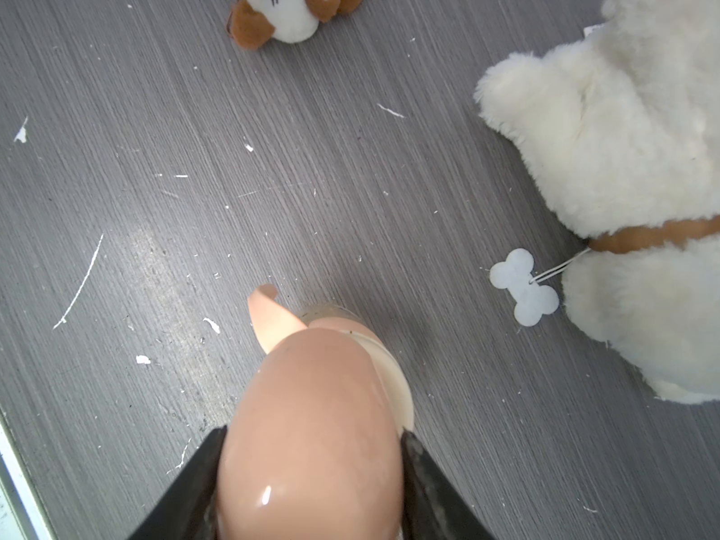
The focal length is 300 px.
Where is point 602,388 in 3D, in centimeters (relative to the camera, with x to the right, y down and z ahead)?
(19.2, 8.8, 26.9)

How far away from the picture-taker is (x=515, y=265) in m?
0.258

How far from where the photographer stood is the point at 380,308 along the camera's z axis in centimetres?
24.4

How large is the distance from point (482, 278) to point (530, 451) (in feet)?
0.440

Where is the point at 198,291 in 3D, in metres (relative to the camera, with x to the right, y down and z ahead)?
(-0.128, 0.016, 0.224)

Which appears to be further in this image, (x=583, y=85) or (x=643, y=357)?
(x=583, y=85)

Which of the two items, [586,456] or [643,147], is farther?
[586,456]

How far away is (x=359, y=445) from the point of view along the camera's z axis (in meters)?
0.073

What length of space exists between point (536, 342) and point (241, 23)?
0.315 metres

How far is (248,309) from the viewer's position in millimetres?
230

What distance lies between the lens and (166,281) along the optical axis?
0.724 feet

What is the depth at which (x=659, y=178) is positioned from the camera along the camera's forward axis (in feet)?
0.596

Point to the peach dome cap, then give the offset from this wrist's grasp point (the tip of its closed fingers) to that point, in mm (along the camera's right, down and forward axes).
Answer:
[308,398], offset (-2, -20, -17)

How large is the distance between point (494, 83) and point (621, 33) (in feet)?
0.207

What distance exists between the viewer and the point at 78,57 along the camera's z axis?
213 millimetres

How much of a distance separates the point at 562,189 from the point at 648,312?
82 millimetres

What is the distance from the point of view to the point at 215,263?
22.6 cm

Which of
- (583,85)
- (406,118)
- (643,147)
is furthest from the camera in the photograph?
(406,118)
